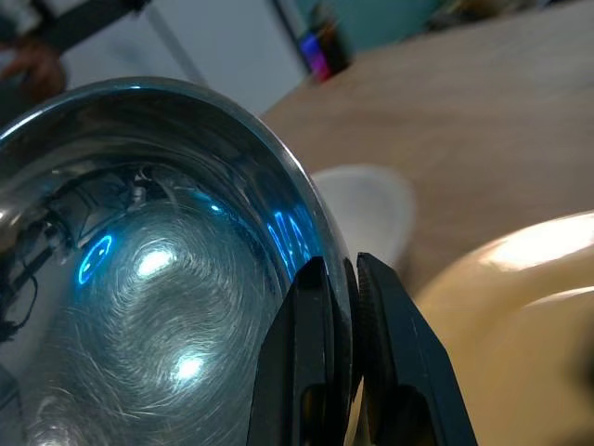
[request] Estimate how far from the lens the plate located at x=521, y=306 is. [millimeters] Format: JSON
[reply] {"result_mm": 191}
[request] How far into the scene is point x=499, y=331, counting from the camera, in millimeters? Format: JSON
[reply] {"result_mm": 187}
